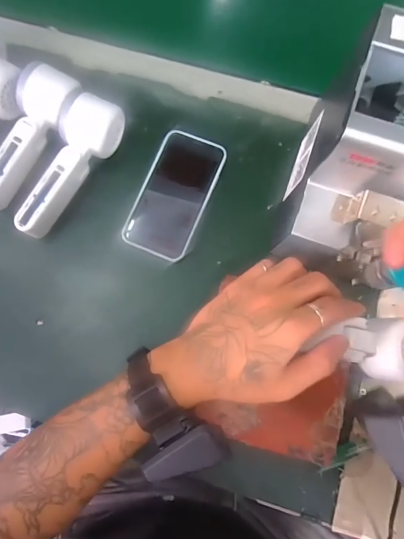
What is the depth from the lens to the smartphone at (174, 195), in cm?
38.6
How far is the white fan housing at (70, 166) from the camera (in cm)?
38.1
